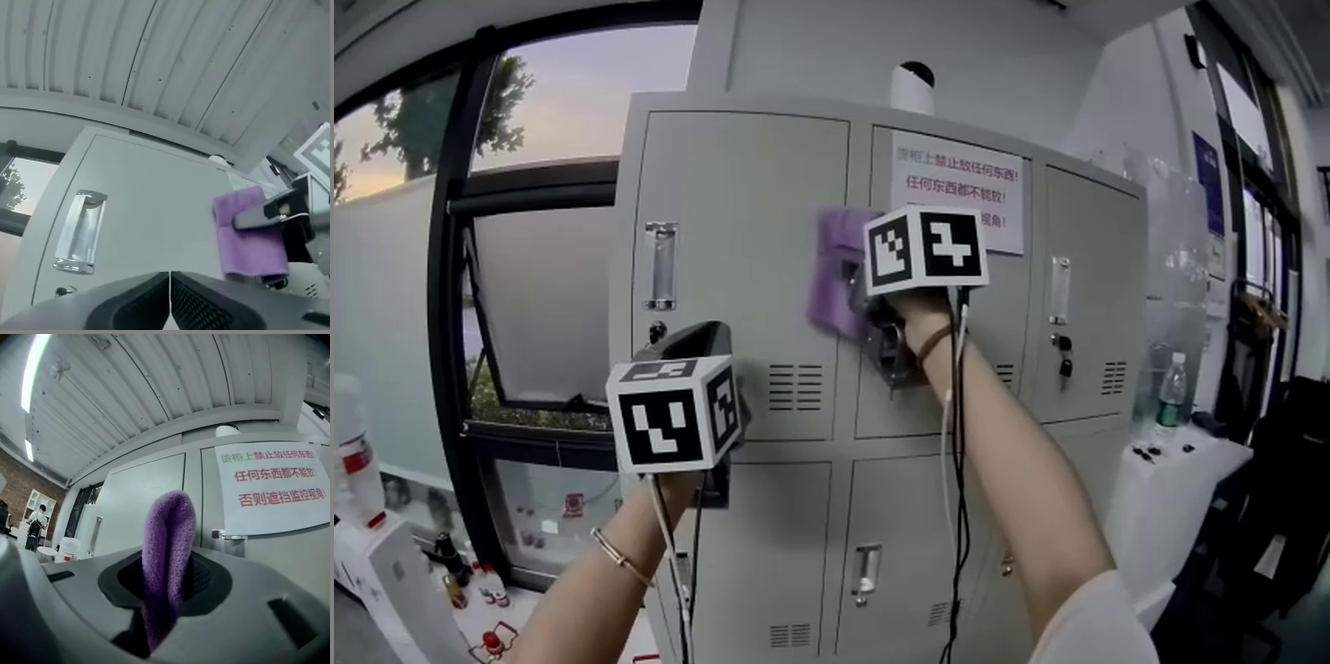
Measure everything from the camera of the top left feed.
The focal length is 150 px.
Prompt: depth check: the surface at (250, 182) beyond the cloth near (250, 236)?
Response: Yep

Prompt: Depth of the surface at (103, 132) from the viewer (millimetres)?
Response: About 309 millimetres

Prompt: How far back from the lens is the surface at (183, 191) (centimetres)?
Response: About 26.0 centimetres

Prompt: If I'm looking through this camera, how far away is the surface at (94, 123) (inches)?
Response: About 45.0 inches

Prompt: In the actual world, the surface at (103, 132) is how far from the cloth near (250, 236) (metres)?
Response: About 0.333 metres

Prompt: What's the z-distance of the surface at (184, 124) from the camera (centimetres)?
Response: About 146.2 centimetres

